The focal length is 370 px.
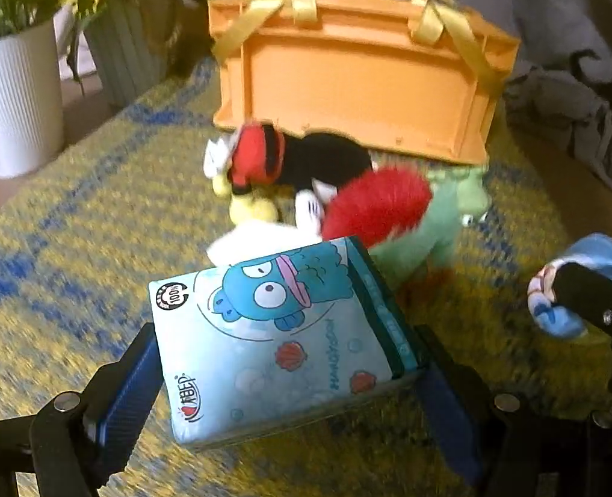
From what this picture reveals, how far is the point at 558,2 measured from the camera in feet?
1.115

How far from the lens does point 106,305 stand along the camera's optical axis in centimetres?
20.2

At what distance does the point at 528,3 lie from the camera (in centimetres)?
39.1

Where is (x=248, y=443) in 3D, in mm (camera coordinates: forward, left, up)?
(153, 26, -91)

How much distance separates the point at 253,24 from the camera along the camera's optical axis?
0.277 meters

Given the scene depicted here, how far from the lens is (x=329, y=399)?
0.290 feet

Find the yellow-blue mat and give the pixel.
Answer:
(50, 256)

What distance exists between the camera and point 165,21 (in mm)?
390

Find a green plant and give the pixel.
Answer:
(2, 104)

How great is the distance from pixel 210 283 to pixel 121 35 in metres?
0.428

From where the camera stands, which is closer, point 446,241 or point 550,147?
point 446,241

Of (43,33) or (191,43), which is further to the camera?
(191,43)

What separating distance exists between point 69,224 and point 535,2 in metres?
0.644

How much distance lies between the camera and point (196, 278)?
0.107 metres

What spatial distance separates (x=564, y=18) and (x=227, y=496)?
0.630 metres

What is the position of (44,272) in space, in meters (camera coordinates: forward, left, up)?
(0.215, 0.184, -0.019)

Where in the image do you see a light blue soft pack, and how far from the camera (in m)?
(278,340), 0.096 m

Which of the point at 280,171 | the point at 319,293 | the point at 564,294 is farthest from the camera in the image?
the point at 280,171

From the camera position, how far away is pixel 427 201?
0.193m

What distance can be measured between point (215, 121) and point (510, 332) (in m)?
0.329
